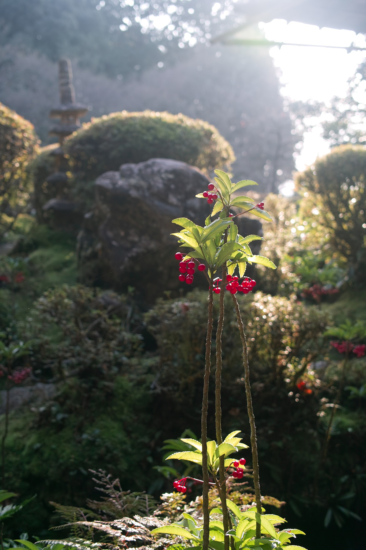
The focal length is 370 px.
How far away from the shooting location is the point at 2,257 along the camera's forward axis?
685 cm

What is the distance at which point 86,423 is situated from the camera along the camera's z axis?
3697 millimetres

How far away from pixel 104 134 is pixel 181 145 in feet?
5.08

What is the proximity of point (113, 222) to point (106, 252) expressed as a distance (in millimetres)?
481

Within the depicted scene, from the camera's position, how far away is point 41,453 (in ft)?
11.3

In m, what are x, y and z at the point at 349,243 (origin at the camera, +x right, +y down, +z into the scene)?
(3.27, -0.62, 7.21)

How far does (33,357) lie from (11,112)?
5.85 m

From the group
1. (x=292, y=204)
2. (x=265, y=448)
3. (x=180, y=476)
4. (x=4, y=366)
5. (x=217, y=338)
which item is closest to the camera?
(x=217, y=338)

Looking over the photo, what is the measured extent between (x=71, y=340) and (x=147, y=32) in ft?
98.7

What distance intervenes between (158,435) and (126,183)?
369 centimetres

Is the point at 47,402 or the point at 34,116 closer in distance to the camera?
the point at 47,402

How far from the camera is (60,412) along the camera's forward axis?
375 centimetres

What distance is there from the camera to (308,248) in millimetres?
8539

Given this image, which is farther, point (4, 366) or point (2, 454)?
point (4, 366)

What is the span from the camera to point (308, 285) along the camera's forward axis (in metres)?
7.34

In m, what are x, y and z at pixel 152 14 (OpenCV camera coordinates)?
(-2.29, -19.62, 27.72)

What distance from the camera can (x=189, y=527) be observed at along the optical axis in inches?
54.1

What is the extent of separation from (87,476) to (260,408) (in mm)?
1760

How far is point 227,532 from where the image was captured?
4.29ft

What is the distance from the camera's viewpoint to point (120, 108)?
85.7 ft

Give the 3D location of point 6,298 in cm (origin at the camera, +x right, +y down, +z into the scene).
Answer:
(-289, 38, 602)

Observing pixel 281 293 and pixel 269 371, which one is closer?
pixel 269 371

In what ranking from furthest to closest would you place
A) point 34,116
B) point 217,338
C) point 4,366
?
1. point 34,116
2. point 4,366
3. point 217,338
